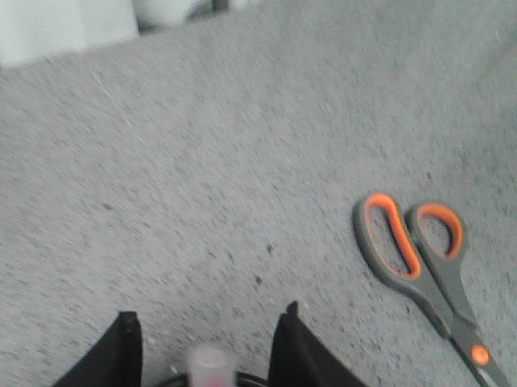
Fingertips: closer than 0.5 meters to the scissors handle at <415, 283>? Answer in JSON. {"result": true}
